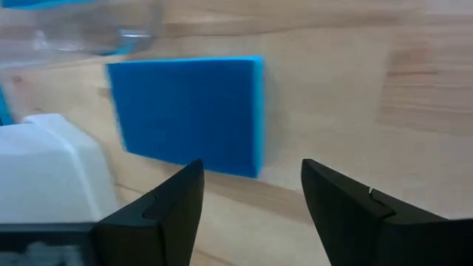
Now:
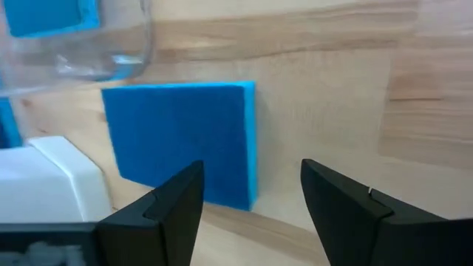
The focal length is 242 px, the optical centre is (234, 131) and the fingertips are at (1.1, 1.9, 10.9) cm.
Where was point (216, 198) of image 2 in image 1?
[221, 168]
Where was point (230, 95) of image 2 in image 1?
[238, 71]
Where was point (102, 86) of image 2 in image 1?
[105, 61]
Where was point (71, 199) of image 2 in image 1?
[74, 174]
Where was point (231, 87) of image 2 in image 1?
[240, 62]
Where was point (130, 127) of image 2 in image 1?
[137, 101]
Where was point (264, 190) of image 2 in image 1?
[270, 160]
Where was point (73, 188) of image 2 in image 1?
[76, 163]
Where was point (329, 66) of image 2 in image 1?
[334, 41]
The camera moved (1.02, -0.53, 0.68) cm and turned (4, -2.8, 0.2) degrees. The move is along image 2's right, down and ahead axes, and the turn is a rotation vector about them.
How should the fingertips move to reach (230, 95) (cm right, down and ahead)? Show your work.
Match in image 1: (238, 71)
Lens distortion: small
Without the rotation = (238, 71) rotated by (-4, 2.8, -0.2) degrees = (250, 89)
Disparity in x = 250 - 230 = 20 px
Pixels from centre = 250 - 234 = 16 px
Depth = (focal length * move right - pixels from centre * move ahead) / disparity = (242 * 1.02 - 16 * 0.68) / 20 = (246.84 - 10.88) / 20 = 235.96 / 20 = 11.8 cm
Right of the camera = (x - centre x) * depth / focal length = (230 - 234) * 11.8 / 242 = -0.2 cm
Down from the camera = (y - centre y) * depth / focal length = (95 - 131) * 11.8 / 242 = -1.8 cm
From the fingertips = (right, down, depth) - fingertips = (-0.2, -1.8, 11.8) - (1.1, 1.9, 10.9) = (-1.3, -3.7, 0.9) cm
Between the fingers? no
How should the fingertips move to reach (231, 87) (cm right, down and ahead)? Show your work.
Match in image 1: (240, 62)
Lens distortion: small
Without the rotation = (240, 62) rotated by (-4, 2.8, -0.2) degrees = (251, 80)
Disparity in x = 251 - 231 = 20 px
Pixels from centre = 251 - 234 = 17 px
Depth = (focal length * move right - pixels from centre * move ahead) / disparity = (242 * 1.02 - 17 * 0.68) / 20 = (246.84 - 11.56) / 20 = 235.28 / 20 = 11.8 cm
Right of the camera = (x - centre x) * depth / focal length = (231 - 234) * 11.8 / 242 = -0.1 cm
Down from the camera = (y - centre y) * depth / focal length = (87 - 131) * 11.8 / 242 = -2.1 cm
From the fingertips = (right, down, depth) - fingertips = (-0.1, -2.1, 11.8) - (1.1, 1.9, 10.9) = (-1.2, -4.0, 0.9) cm
Between the fingers? no
